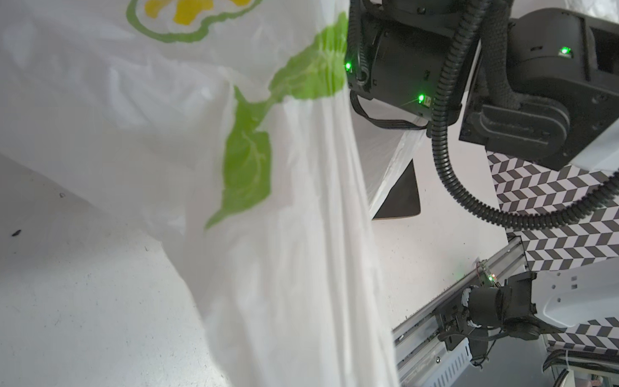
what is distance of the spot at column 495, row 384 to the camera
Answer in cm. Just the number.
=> 48.7
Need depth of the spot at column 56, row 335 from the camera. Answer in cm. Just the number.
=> 22.9
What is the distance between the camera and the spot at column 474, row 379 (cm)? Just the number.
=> 46.0
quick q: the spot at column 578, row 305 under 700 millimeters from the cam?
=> yes
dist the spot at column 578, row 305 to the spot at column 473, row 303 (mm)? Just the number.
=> 159
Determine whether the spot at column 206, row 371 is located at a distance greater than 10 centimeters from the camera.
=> yes
